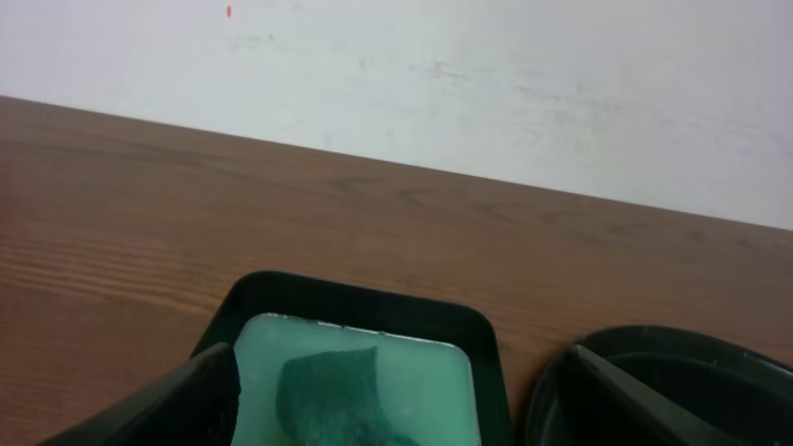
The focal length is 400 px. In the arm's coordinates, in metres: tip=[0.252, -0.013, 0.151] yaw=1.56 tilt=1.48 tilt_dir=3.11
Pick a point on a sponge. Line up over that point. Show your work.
Sponge: pixel (328, 397)
Spot straight below the gripper: below the picture
Gap right in the picture ≈ -0.014 m
Gap up in the picture ≈ 0.081 m
Picture right, in the arm's axes = (cos(yaw), sin(yaw)) = (cos(1.56), sin(1.56)) = (0.011, 1.000)
Picture up, in the arm's axes = (-sin(yaw), cos(yaw)) = (-1.000, 0.011)
Move = gap right · picture right + gap up · picture up = -0.014 · (0.011, 1.000) + 0.081 · (-1.000, 0.011) = (-0.081, -0.013) m
New position = tip + move = (0.252, -0.013) + (-0.081, -0.013) = (0.171, -0.026) m
Distance to move = √((-0.081)² + (-0.013)²) = 0.082 m
Lined up to begin with (within 0.02 m)? 0.082 ≥ 0.02, so no
